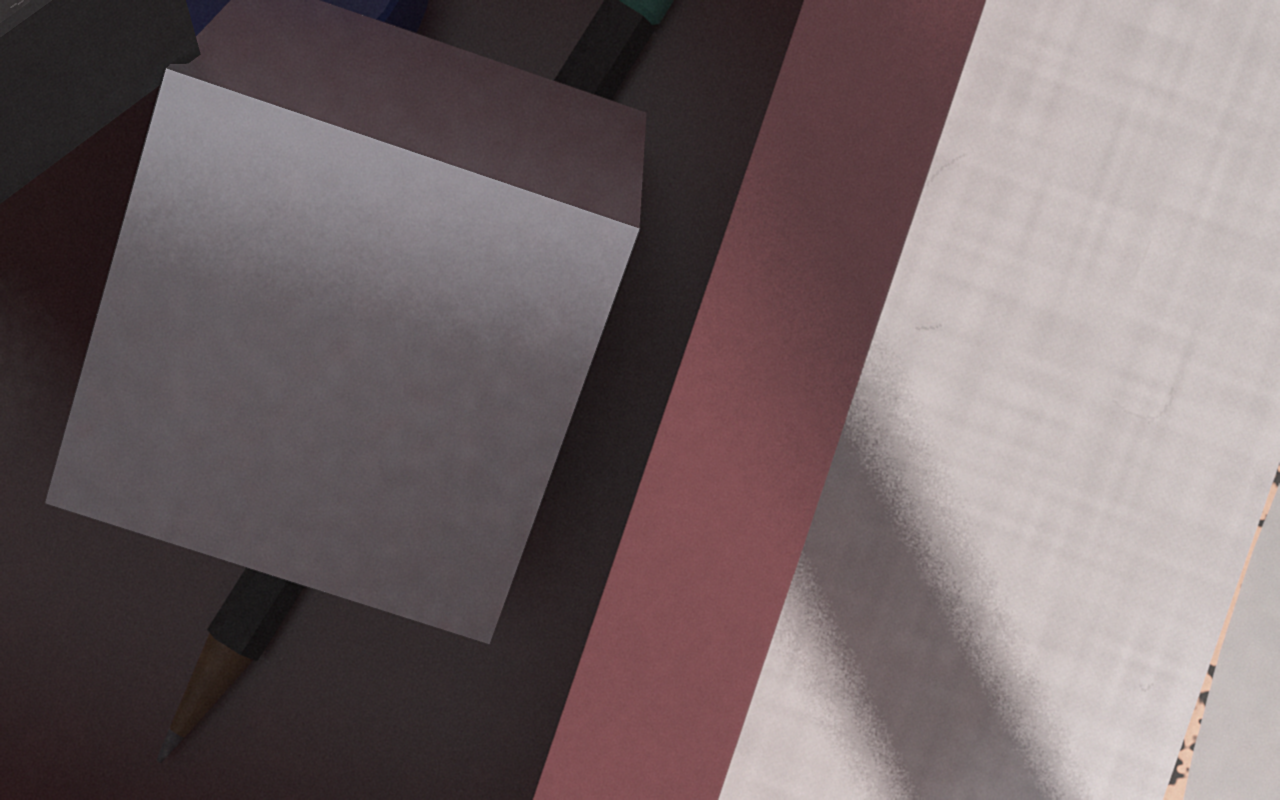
<question>What's the length of the vector from the point at column 649, row 338 to the point at column 1094, row 718, in cm? Use a full sentence.</question>
<answer>The distance from the point at column 649, row 338 to the point at column 1094, row 718 is 8.0 centimetres.</answer>
<question>From where this photo was taken, how far away is the cube at column 352, row 309, in cm? Use a full sentence.</question>
<answer>The distance from the camera to the cube at column 352, row 309 is 25.3 centimetres.</answer>
<question>Estimate depth: the point at column 218, row 705. [cm] Use a full sentence.</question>
<answer>The distance from the camera to the point at column 218, row 705 is 31.5 centimetres.</answer>
